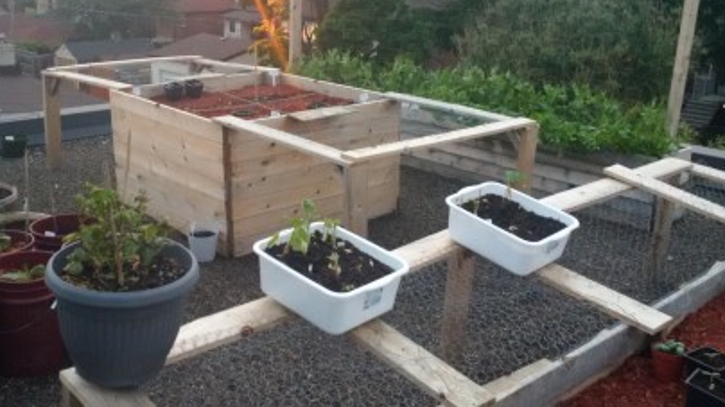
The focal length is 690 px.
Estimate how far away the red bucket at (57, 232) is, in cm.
378.9
